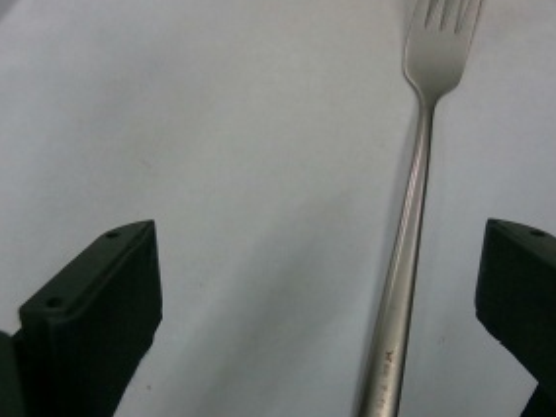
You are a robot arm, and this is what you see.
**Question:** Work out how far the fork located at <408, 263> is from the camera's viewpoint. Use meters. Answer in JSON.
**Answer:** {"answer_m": 0.148}

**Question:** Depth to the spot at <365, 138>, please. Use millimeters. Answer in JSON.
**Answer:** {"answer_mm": 157}

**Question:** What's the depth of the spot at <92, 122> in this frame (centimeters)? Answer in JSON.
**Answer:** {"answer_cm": 15.8}

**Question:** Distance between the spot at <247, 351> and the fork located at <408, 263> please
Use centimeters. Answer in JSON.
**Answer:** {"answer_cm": 6.3}

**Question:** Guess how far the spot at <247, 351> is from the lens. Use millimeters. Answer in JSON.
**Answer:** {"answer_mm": 143}

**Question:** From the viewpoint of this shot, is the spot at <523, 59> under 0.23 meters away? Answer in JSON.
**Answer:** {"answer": true}

